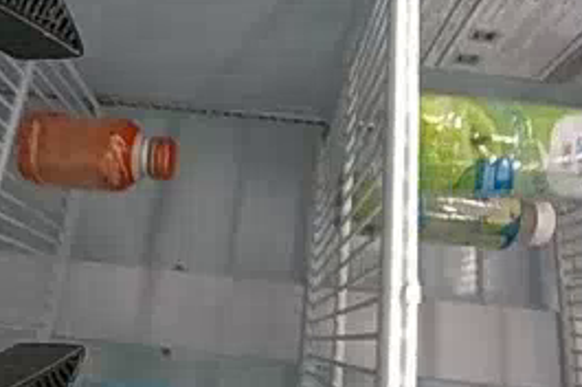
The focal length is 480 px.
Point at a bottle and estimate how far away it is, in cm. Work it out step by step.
Position in the image: (80, 152)
Edges: (18, 145), (177, 161)
Size in the image = sqrt((177 - 18)^2 + (161 - 145)^2) = 160 px
Actual size ≈ 13.0 cm
Depth = focal length * actual size / size in the image = 480 * 13.0 / 160 = 39.0 cm
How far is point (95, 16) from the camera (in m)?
0.417
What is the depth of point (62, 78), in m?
0.500
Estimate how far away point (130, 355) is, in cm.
52.0
